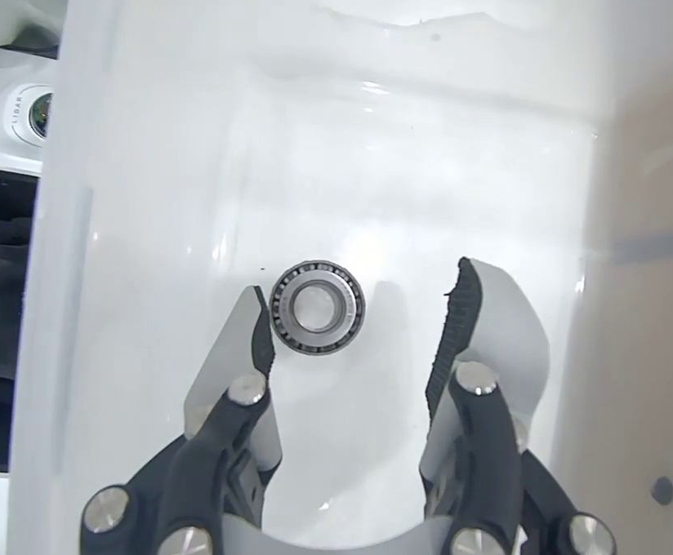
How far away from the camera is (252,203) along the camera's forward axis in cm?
17.0

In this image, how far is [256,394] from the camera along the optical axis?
86 millimetres

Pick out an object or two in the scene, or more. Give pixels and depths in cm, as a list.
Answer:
- bearing (315,308): 16.2 cm

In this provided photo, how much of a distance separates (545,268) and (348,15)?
133mm

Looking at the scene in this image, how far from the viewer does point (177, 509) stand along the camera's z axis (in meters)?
0.06

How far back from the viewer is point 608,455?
0.491 feet

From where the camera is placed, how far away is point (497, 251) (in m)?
0.17

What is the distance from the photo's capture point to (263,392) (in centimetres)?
8.7

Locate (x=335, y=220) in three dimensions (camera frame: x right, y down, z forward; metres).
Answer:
(-0.002, -0.024, 0.172)

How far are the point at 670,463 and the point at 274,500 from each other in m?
0.15

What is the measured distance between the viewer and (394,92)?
174 mm

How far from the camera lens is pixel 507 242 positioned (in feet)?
0.57

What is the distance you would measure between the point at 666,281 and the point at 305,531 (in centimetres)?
17.9

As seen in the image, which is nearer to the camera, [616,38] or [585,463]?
[616,38]

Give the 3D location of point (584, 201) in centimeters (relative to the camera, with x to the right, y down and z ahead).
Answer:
(11.5, -3.6, 17.6)

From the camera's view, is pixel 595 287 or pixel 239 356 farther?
pixel 595 287

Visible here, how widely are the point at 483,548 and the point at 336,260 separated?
0.13 metres

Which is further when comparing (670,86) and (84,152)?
(670,86)
